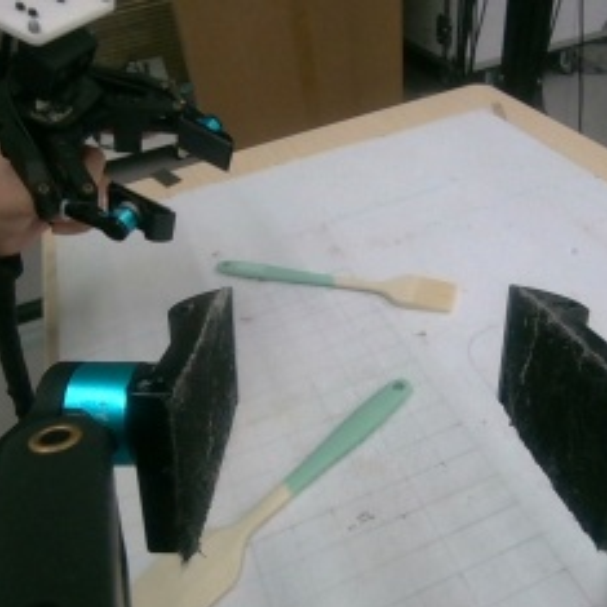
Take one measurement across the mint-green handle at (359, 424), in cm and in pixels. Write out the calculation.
Actual size ≈ 10.3 cm
Endpoints: (290, 489), (406, 382)
Apparent size = √((406 − 290)² + (489 − 382)²) = 158 px
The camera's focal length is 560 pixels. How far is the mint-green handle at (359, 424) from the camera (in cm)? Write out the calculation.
Depth = focal length × actual size ÷ apparent size = 560 × 10.3 ÷ 158 = 36.5 cm
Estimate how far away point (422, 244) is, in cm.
48.7
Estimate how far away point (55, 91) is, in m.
0.319
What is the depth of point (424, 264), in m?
0.465
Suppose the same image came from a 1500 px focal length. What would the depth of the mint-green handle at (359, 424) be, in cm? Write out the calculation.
Depth = focal length × actual size ÷ apparent size = 1500 × 10.3 ÷ 158 = 97.8 cm
